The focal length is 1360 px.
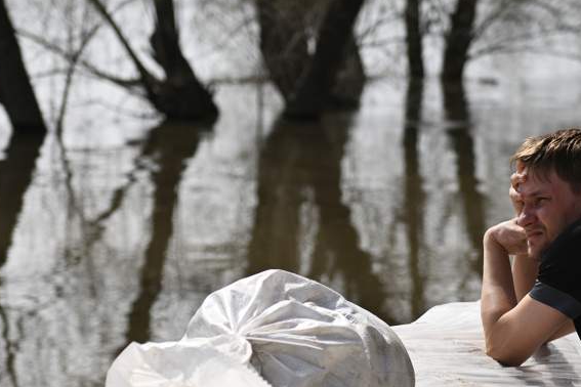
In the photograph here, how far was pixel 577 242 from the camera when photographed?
3.10 meters

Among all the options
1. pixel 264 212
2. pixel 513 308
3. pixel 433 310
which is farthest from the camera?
pixel 264 212

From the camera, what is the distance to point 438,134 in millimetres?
13036

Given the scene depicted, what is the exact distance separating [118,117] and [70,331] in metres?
8.25

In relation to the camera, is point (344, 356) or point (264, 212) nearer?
point (344, 356)

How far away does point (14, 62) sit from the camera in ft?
41.1

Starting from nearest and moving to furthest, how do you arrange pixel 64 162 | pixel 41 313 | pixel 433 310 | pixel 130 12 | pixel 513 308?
pixel 513 308 < pixel 433 310 < pixel 41 313 < pixel 64 162 < pixel 130 12

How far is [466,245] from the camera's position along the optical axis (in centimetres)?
802

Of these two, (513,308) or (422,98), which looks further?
(422,98)

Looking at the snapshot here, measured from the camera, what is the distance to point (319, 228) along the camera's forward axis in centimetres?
853

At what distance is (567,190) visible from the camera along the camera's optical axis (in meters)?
3.25

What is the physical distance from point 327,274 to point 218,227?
1.39 m

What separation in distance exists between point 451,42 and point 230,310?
49.9 feet

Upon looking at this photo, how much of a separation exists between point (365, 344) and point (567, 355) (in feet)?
3.66

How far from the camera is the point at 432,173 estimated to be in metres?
10.7

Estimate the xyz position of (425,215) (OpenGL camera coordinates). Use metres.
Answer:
(0.89, -0.15, -8.98)

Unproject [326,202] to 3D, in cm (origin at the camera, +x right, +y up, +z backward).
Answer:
(25, -6, -946)

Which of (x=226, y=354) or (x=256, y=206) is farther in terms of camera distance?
(x=256, y=206)

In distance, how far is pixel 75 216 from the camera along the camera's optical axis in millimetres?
8838

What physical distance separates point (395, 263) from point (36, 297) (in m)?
2.01

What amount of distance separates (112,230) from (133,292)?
5.31 feet

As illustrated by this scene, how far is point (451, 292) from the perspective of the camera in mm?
6822

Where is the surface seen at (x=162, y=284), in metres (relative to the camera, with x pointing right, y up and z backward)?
(-0.65, -0.46, -6.99)
